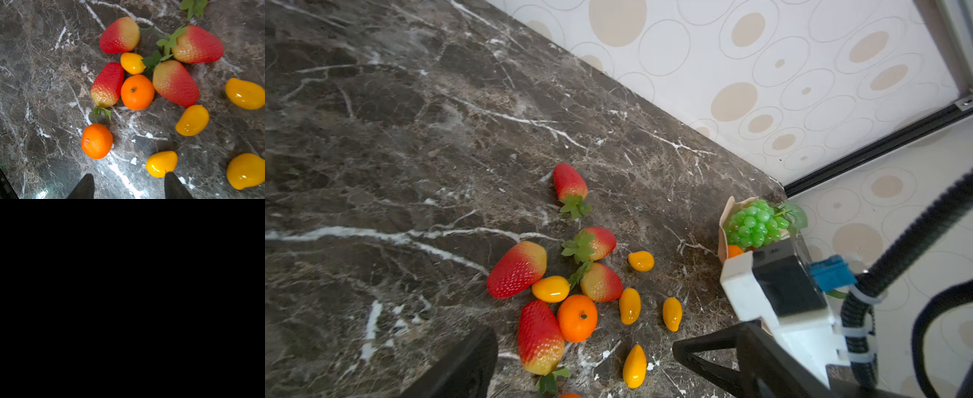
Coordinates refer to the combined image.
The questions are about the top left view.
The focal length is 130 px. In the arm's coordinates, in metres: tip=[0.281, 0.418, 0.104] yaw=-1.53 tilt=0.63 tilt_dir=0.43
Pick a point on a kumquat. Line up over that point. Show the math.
Kumquat: at (161, 163)
Spot straight below the gripper: (146, 151)
Gap right in the picture ≈ 0.021 m
Gap up in the picture ≈ -0.008 m
Picture right, in the arm's axes = (cos(yaw), sin(yaw)) = (cos(-1.53), sin(-1.53)) = (0.041, -0.999)
Picture up, in the arm's axes = (-sin(yaw), cos(yaw)) = (0.999, 0.041)
Move = gap right × picture right + gap up × picture up = 0.021 × (0.041, -0.999) + (-0.008) × (0.999, 0.041) = (-0.007, -0.021) m
Goal = tip + move = (0.281, 0.418) + (-0.007, -0.021) = (0.274, 0.397) m
Distance to move = √((-0.007)² + (-0.021)²) = 0.022 m
Lined up before moving (within 0.02 m)? 0.022 ≥ 0.02, so no
